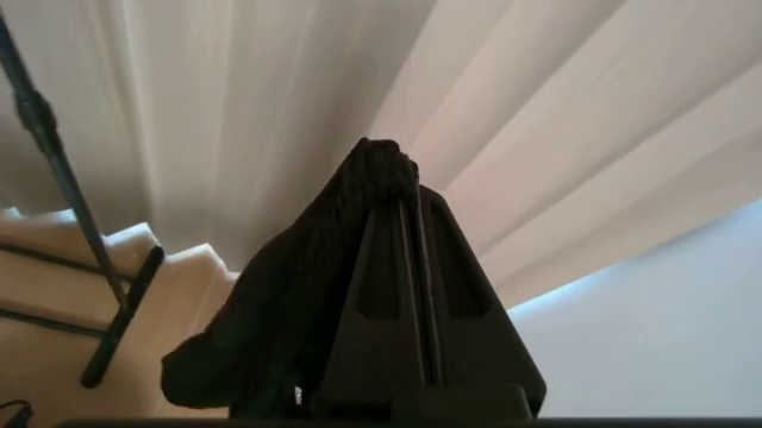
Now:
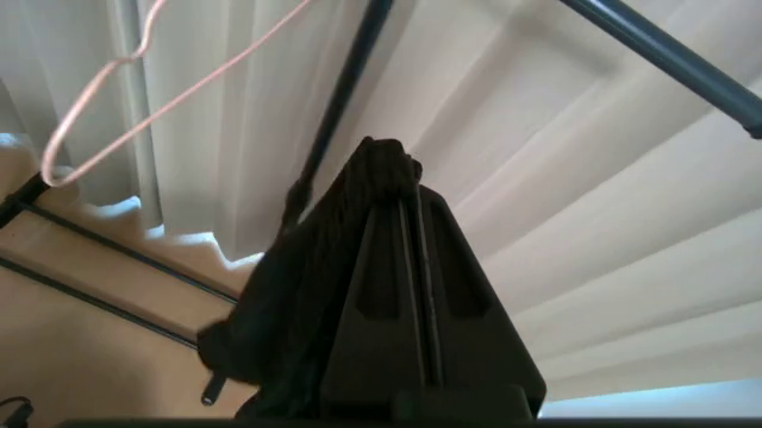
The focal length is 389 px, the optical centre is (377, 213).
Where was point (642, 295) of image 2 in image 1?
[491, 192]
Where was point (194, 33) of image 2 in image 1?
out of view
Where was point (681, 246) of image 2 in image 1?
[499, 126]
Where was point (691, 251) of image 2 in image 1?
[509, 129]
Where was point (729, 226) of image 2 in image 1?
[528, 91]
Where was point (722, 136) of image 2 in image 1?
out of view
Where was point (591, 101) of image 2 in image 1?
out of view
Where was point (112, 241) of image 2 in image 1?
out of view
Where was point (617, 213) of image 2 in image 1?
[426, 98]
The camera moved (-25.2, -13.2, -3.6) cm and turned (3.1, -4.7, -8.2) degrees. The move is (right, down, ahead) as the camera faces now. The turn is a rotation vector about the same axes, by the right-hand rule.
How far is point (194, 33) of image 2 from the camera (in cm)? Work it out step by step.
Match in image 1: out of view, so can't triangulate
Depth ≈ 65.9 cm
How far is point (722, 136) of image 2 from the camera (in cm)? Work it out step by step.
Match in image 1: out of view, so can't triangulate
Depth ≈ 48.7 cm
